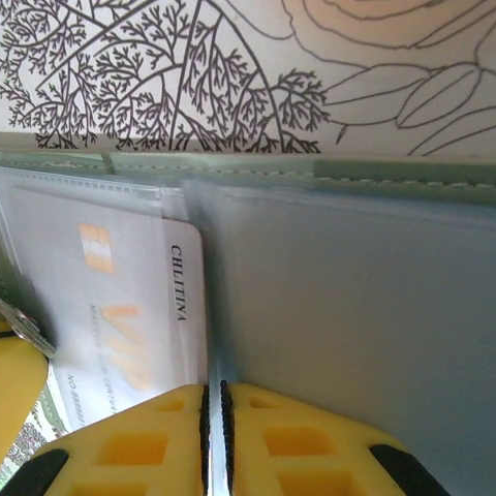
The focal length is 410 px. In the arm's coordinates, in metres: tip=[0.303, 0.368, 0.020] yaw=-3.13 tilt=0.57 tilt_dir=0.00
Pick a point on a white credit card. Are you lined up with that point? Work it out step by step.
White credit card: at (126, 301)
Spot straight below the gripper: (216, 401)
Offset right in the picture ≈ -0.025 m
Offset up in the picture ≈ 0.020 m
Picture right, in the arm's axes = (cos(yaw), sin(yaw)) = (cos(-3.13), sin(-3.13)) = (-1.000, -0.012)
Picture up, in the arm's axes = (-sin(yaw), cos(yaw)) = (0.012, -1.000)
Move = offset right × picture right + offset up × picture up = -0.025 × (-1.000, -0.012) + 0.020 × (0.012, -1.000) = (0.025, -0.020) m
Target = tip + move = (0.303, 0.368) + (0.025, -0.020) = (0.328, 0.348) m
Distance to move = √(0.025² + (-0.020)²) = 0.032 m
Lined up (within 0.02 m)? 0.032 ≥ 0.02, so no
